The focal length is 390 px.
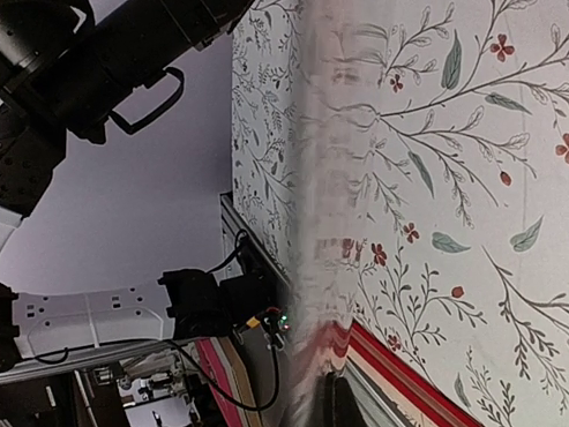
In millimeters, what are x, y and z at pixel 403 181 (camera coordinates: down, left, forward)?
(-22, -82, 261)

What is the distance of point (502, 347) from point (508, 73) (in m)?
0.159

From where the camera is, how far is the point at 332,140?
1.079ft

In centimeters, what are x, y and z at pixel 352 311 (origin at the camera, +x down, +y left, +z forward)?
(9.1, -6.3, 35.7)

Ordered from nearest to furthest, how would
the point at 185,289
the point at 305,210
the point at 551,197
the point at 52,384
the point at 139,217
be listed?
the point at 551,197
the point at 305,210
the point at 185,289
the point at 139,217
the point at 52,384

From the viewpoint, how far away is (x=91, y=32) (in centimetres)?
22.0

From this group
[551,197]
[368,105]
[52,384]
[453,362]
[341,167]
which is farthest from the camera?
[52,384]

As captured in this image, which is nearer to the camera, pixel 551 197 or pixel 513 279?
pixel 551 197

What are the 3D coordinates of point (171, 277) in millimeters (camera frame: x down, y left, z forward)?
(81, 143, 481)

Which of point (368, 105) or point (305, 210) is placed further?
point (305, 210)

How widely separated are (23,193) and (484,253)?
1.035ft

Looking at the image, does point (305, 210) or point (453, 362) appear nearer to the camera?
point (453, 362)

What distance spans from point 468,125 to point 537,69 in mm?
55

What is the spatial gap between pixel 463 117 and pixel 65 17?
0.821ft

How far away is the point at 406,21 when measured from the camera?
222mm

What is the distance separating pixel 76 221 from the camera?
23.58 inches

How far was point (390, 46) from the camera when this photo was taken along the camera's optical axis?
24.1 centimetres

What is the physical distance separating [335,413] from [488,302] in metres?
0.175

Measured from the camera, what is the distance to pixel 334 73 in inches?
11.97

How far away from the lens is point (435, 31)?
0.203 meters

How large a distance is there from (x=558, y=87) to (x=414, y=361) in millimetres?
227

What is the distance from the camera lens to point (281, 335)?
1.776 feet

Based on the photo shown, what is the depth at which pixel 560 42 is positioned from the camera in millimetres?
136
